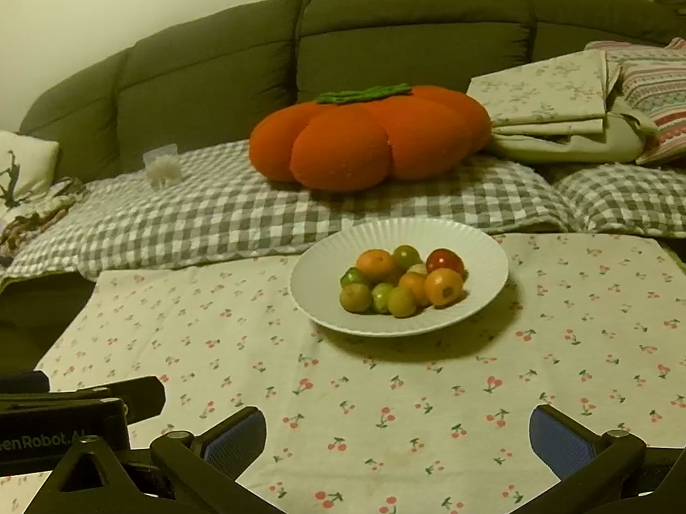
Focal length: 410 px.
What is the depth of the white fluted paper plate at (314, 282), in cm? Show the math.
Real size ~ 20.9 cm
Edge pixels: (291, 277), (506, 277)
Size in the image = 506 - 291 = 215 px
Depth = focal length * real size / size in the image = 410 * 20.9 / 215 = 39.9 cm
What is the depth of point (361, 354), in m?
0.353
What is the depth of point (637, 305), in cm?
36.7
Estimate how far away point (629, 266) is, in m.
0.415
